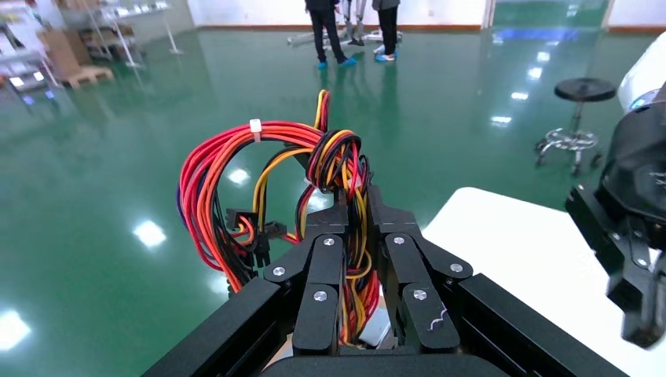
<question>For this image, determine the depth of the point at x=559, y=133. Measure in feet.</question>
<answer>8.5</answer>
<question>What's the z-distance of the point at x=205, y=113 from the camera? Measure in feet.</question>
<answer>13.2</answer>
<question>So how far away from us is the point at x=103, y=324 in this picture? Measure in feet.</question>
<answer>5.9</answer>
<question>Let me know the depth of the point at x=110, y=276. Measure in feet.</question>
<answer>6.7</answer>
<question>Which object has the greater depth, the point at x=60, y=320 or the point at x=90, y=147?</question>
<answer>point at x=90, y=147</answer>
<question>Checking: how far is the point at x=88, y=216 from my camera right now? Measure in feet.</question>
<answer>8.3</answer>
